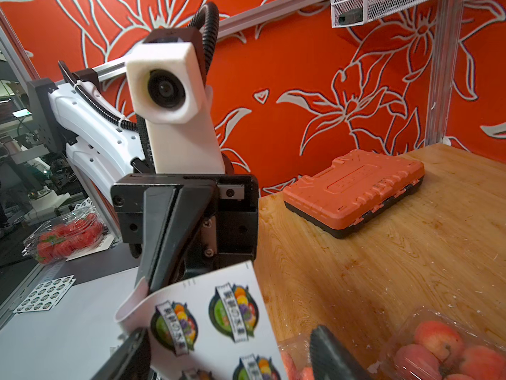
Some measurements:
how far left right up down to get on the white sticker strip at 164,307
left 0.025m / up 0.017m
Determine the left-right offset of the white sticker sheet at 216,356 from the fingertips.
left 0.006m
